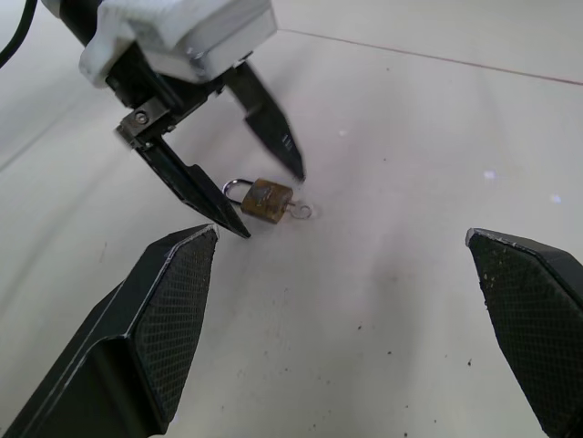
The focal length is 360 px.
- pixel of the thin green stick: Not in view
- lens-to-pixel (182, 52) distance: 11 cm
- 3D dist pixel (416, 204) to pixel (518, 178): 6 cm
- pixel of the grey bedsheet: No grey bedsheet visible
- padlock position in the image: (271, 202)
